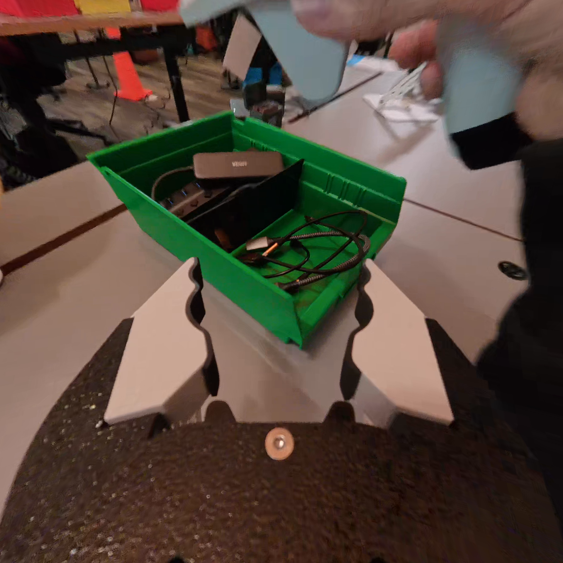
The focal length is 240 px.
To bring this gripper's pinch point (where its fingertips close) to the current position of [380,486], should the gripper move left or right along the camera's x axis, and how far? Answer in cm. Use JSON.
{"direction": "right", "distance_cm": 1.8}

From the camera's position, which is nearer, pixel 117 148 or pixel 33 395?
pixel 33 395

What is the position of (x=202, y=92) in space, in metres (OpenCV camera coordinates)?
(-0.962, -2.289, 2.865)

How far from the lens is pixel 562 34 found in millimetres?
64

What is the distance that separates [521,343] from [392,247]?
26.2 cm

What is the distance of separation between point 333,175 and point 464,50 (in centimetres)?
22.3

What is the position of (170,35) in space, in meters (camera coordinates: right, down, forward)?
(-0.674, -1.493, 1.431)

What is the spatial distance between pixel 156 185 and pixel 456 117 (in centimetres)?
30.7

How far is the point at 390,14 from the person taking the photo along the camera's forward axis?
77 mm

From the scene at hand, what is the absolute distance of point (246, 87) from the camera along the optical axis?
511mm

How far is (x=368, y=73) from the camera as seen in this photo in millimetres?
1008

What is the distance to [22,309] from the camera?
0.251 meters

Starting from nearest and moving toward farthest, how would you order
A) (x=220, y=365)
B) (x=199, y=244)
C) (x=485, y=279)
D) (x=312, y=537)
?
(x=312, y=537), (x=199, y=244), (x=220, y=365), (x=485, y=279)

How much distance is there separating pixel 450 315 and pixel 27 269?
1.658ft

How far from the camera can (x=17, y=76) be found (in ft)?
3.794

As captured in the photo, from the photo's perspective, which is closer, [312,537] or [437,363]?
[312,537]

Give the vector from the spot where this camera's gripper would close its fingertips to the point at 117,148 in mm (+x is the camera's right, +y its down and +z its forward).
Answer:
(-186, -136, 115)

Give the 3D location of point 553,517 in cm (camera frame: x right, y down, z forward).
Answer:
(5.6, 4.8, 4.8)

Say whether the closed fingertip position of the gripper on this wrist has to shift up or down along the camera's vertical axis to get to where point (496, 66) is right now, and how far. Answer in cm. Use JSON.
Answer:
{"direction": "up", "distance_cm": 6.4}

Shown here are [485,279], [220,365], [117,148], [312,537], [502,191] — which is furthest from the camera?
[502,191]

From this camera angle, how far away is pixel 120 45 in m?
1.275

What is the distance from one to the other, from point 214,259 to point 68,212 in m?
0.309

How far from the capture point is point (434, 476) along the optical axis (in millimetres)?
45

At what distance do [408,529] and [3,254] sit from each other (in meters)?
0.452

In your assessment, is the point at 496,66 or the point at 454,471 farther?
the point at 496,66

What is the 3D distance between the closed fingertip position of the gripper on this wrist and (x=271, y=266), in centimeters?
15.1

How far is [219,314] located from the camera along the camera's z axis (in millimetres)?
262
